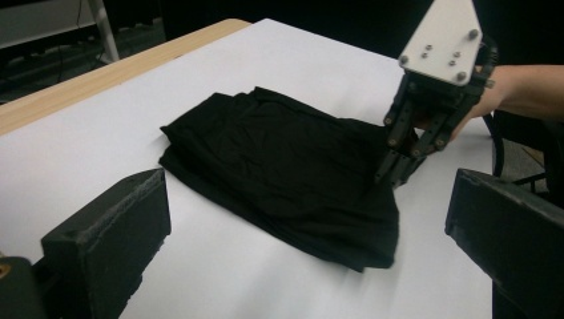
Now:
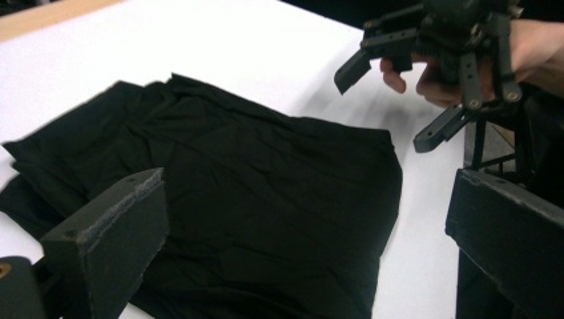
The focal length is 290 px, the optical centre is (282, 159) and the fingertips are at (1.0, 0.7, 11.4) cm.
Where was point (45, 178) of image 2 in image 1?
[191, 146]
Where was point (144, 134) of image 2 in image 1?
[242, 125]
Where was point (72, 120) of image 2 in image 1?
[193, 115]
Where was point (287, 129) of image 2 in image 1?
[339, 126]
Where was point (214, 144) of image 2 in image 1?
[291, 133]
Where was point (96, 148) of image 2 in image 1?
[214, 132]
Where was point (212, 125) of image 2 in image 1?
[287, 120]
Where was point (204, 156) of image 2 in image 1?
[285, 140]
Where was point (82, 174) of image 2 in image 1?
[210, 146]
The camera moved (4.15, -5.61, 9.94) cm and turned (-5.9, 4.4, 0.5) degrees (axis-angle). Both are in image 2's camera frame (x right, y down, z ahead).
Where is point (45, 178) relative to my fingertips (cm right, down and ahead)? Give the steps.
In image 1: (191, 146)
Lens distortion: small
Without the rotation = (191, 146) rotated by (5.9, -4.4, -0.5) degrees = (165, 116)
Parallax in x = 165 - 45 = 120 px
Pixels from centre = 165 - 282 = -117 px
Depth = (focal length × move right - pixels from centre × move ahead) / parallax = (290 × 4.15 - (-117) × 9.94) / 120 = (1203.5 - (-1162.98)) / 120 = 2366.48 / 120 = 19.7 cm
Right of the camera ≈ -16.3 cm
Down from the camera ≈ 1.3 cm
From the fingertips = (right, down, depth) - fingertips = (-16.3, 1.3, 19.7) - (1.0, 0.7, 11.4) = (-17.3, 0.6, 8.3) cm
Would closing now pinch that exact spot? no
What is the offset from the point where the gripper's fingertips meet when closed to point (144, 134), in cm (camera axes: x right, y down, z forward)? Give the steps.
In image 1: (242, 125)
Lens distortion: small
Without the rotation = (242, 125) rotated by (5.9, -4.4, -0.5) degrees = (218, 94)
Parallax in x = 218 - 144 = 74 px
Pixels from centre = 218 - 282 = -64 px
Depth = (focal length × move right - pixels from centre × move ahead) / parallax = (290 × 4.15 - (-64) × 9.94) / 74 = (1203.5 - (-636.16)) / 74 = 1839.66 / 74 = 24.9 cm
Right of the camera = (x - centre x) × depth / focal length = (144 - 282) × 24.9 / 290 = -11.8 cm
Down from the camera = (y - centre y) × depth / focal length = (134 - 159) × 24.9 / 290 = -2.1 cm
From the fingertips = (right, down, depth) - fingertips = (-11.8, -2.1, 24.9) - (1.0, 0.7, 11.4) = (-12.8, -2.8, 13.5) cm
Would closing now pinch that exact spot? no
